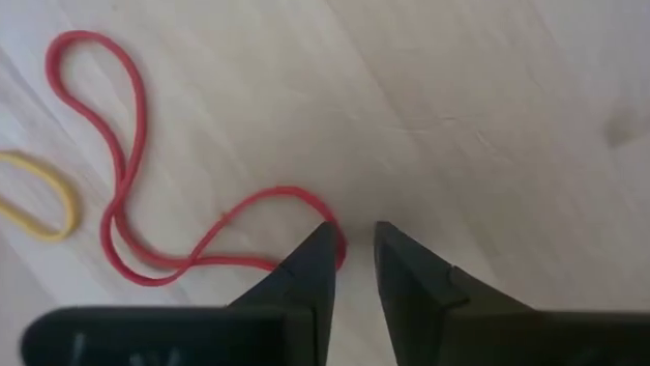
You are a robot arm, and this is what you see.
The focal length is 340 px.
How far away from the viewer does the point at (461,175) sit? No need to be exact.
10 centimetres

Compute the depth of the point at (452,142) in camera coordinates. No need to be exact.
9 centimetres

Depth reading at the point at (479,151)? No need to be exact.
9 centimetres

Give me the depth of the point at (182,248). No need to be exact.
11 centimetres

The point at (477,238) is how far from the camera? No need to be exact.
10 centimetres

How far is the point at (452,142) to the point at (16,115)? No need to be exact.
13 centimetres

Estimate depth: the point at (16,115). No need to be exact.
10 centimetres

How far does the camera sit from the point at (122,143)? No need to be exact.
10 centimetres

